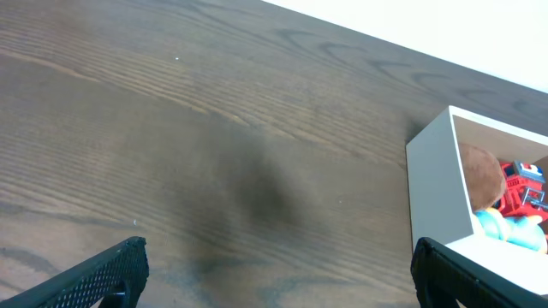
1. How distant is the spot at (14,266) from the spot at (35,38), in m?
about 0.339m
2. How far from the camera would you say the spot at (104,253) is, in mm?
about 79mm
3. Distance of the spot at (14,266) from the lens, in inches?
about 10.3in
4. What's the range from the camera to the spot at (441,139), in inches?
about 14.4in
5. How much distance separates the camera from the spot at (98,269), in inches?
about 2.8in
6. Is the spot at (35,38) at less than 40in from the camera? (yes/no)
yes
